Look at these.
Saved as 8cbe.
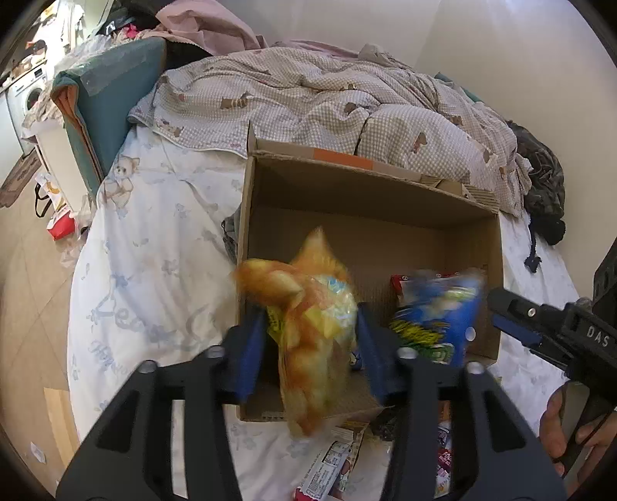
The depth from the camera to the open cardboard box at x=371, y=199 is 9 inches.
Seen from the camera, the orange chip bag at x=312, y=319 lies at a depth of 4 inches.
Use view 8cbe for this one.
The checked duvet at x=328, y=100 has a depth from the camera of 17 inches.
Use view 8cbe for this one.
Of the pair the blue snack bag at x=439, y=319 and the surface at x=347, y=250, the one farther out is the surface at x=347, y=250.
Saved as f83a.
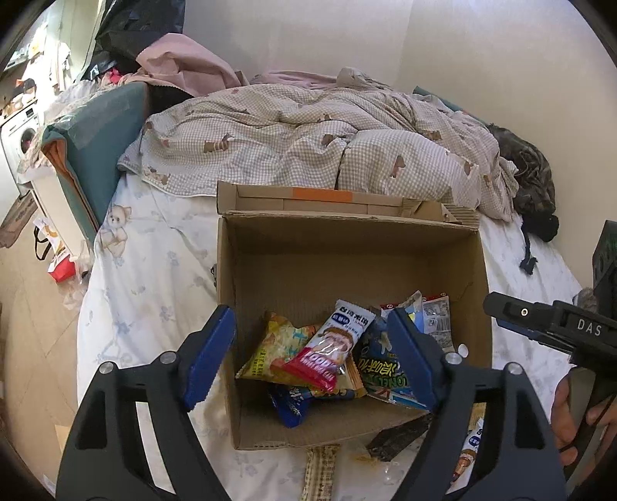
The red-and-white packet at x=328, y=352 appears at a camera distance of 7 inches.
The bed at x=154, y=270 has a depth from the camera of 12 inches.
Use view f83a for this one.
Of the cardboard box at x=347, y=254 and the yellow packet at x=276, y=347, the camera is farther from the cardboard box.
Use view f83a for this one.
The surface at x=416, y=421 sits 8 inches from the camera.
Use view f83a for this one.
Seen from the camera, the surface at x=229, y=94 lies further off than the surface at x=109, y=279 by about 10 inches.
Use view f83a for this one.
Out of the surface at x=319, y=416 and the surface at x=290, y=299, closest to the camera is the surface at x=319, y=416.
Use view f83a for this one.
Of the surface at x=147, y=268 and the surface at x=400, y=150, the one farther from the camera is the surface at x=400, y=150.
